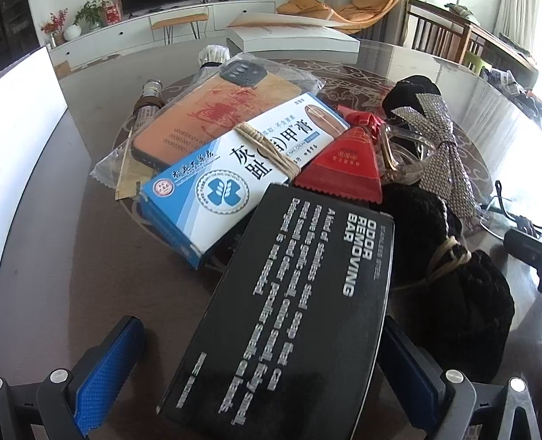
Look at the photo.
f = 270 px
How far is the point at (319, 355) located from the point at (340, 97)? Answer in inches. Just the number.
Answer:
9.8
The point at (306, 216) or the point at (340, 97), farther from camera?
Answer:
point at (340, 97)
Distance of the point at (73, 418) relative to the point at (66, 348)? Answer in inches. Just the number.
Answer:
2.9
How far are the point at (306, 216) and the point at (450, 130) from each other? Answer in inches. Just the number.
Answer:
4.4
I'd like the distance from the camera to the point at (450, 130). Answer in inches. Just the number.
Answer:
5.0
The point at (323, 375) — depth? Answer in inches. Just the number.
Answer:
2.6
